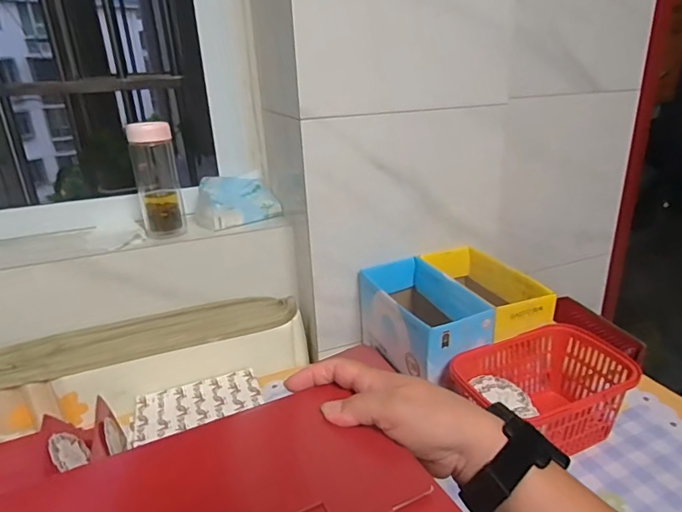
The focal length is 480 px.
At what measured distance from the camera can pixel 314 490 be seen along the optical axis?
291mm

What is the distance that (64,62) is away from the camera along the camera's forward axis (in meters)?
1.039

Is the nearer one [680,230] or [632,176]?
[632,176]

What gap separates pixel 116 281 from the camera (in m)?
0.811

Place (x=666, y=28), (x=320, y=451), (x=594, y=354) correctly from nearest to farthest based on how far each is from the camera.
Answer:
(x=320, y=451) → (x=594, y=354) → (x=666, y=28)

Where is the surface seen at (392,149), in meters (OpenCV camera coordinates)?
(0.085, -0.174, 0.784)

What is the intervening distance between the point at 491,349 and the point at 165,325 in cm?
49.6

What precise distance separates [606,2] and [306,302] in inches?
34.20

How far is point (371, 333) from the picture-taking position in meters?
0.820

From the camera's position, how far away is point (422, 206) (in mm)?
839

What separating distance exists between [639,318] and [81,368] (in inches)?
69.15

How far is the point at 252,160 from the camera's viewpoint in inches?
36.30

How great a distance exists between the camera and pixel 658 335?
1.683 metres

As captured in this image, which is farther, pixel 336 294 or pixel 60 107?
pixel 60 107

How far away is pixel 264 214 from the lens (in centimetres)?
86.1

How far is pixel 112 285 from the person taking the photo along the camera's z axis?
81.8cm

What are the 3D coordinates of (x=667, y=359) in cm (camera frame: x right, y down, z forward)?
(120.5, 38.2, 171.1)

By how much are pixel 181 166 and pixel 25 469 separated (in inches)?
28.81

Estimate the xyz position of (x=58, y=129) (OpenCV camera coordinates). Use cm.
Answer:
(-60.0, -26.9, 105.5)

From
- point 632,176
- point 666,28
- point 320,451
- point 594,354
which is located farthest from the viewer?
point 632,176

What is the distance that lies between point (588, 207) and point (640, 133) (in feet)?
0.652

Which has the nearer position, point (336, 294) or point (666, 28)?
point (336, 294)

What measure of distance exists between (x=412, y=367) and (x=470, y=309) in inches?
4.76
